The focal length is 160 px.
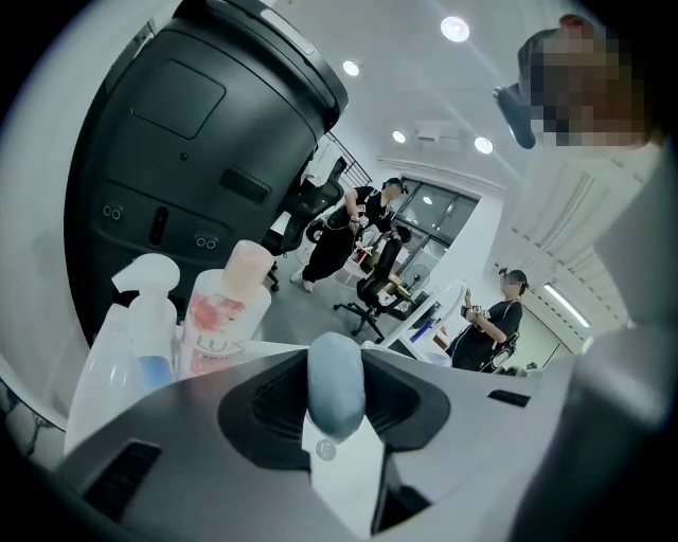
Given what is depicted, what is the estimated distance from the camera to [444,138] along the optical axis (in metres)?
3.284

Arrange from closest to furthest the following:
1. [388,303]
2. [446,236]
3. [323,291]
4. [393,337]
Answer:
1. [393,337]
2. [388,303]
3. [323,291]
4. [446,236]

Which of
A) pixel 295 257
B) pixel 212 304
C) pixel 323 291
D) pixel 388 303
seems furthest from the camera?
pixel 295 257

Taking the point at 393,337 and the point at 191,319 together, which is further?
the point at 393,337

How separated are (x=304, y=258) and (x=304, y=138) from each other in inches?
92.41

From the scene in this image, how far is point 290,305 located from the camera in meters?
1.327

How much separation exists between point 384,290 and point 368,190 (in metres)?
1.006

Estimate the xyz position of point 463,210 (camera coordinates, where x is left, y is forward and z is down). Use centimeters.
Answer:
(-401.5, 411.5, -195.5)

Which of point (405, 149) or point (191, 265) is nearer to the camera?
point (191, 265)

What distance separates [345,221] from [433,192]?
5299mm

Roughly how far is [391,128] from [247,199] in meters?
6.402

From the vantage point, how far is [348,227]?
4.832 feet

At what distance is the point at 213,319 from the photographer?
100 millimetres

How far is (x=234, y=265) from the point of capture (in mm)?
102

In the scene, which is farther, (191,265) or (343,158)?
(343,158)

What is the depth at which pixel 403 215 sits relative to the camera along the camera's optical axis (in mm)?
5408

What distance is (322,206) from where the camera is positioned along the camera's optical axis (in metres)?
1.082

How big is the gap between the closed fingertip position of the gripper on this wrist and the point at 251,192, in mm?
379

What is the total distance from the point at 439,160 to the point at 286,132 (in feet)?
20.639

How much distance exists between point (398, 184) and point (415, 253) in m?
3.926

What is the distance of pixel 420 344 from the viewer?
3.161 feet

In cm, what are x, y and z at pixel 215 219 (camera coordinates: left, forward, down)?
(27.3, 30.0, -11.7)

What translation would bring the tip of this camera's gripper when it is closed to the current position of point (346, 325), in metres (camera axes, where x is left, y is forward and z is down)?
(-0.097, 1.519, 0.517)

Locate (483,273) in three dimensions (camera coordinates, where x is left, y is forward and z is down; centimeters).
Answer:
(-376.6, 326.0, 5.6)

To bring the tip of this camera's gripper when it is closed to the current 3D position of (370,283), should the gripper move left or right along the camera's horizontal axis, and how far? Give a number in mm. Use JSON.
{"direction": "right", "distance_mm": 322}

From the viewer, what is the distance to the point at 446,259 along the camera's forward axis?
12.925 feet

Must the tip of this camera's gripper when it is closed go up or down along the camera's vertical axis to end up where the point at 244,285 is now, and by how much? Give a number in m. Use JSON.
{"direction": "up", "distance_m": 0.043}
